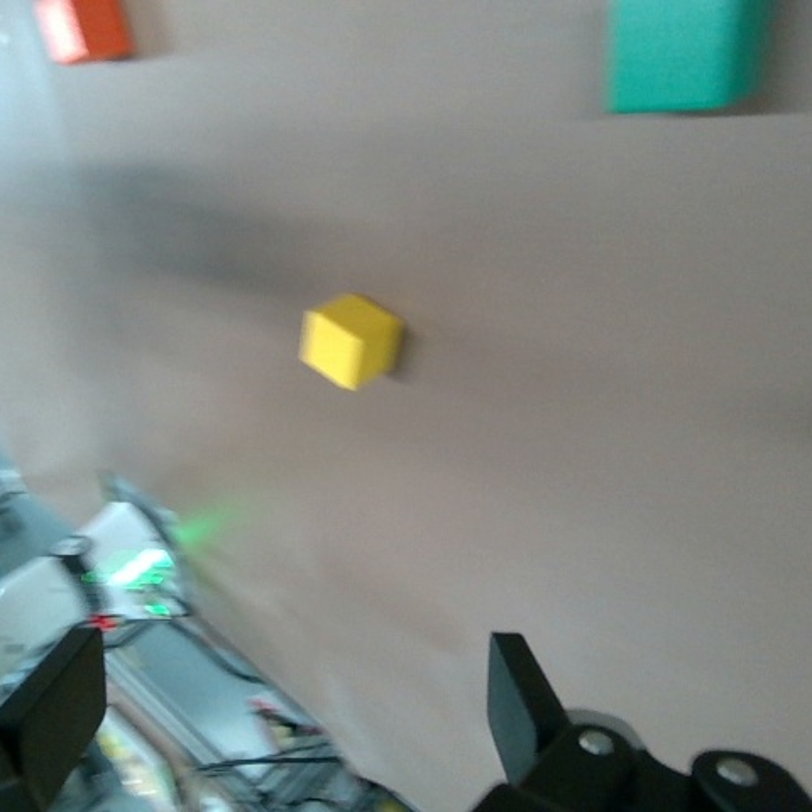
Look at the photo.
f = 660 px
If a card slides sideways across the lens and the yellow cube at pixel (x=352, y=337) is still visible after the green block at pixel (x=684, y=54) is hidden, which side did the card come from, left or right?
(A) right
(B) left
A
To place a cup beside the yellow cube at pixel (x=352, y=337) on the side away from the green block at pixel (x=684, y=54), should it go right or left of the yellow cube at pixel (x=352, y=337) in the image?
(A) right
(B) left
B
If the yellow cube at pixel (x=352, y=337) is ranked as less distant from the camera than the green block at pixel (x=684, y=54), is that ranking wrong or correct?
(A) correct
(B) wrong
B
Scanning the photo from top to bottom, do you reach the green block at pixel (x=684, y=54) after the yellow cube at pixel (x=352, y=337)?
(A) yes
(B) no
B
